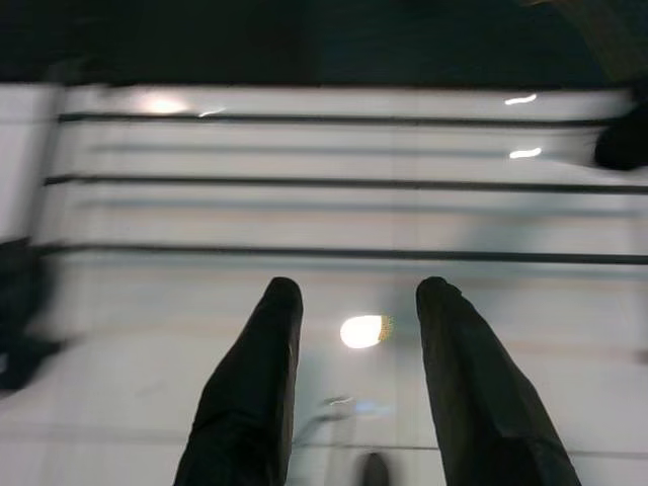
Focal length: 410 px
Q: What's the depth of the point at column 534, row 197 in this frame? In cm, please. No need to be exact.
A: 73
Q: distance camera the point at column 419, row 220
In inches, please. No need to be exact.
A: 29
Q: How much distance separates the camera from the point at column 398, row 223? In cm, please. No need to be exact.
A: 72
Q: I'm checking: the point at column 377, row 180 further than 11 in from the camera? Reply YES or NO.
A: YES
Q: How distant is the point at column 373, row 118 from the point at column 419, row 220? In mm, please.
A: 208
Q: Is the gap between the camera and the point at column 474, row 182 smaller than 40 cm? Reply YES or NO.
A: NO
